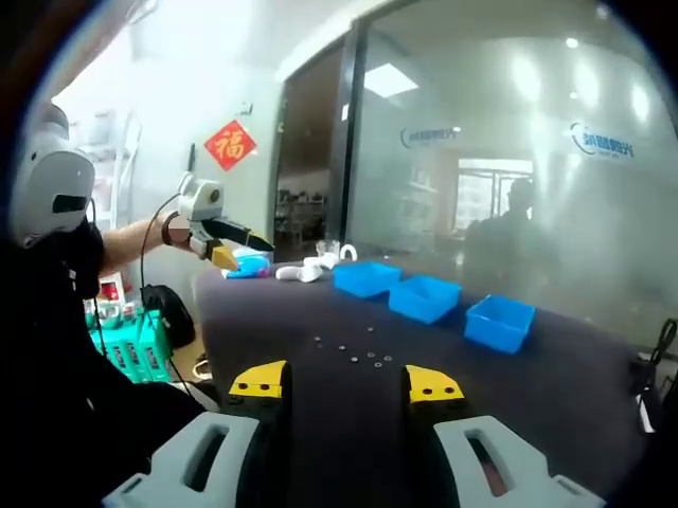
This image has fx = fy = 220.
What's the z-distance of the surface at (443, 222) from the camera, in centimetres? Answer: Approx. 70.5 centimetres
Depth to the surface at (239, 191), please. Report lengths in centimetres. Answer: Approx. 158.9 centimetres
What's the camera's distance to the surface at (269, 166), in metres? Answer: Approx. 1.680 metres
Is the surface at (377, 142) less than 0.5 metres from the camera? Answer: No
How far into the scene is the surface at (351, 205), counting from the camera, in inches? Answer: Approx. 41.7 inches
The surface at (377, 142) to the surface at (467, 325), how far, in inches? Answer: Approx. 32.8 inches
